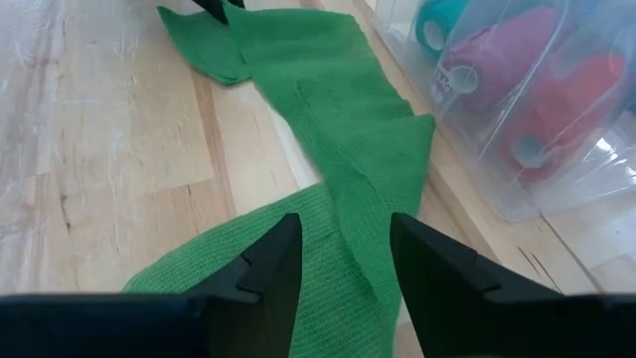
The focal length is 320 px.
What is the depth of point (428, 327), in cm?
7.9
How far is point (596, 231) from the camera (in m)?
0.19
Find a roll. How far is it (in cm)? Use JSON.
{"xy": [566, 110], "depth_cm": 13.7}
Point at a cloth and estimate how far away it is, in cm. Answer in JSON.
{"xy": [312, 66], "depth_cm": 24.9}
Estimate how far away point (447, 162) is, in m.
0.21
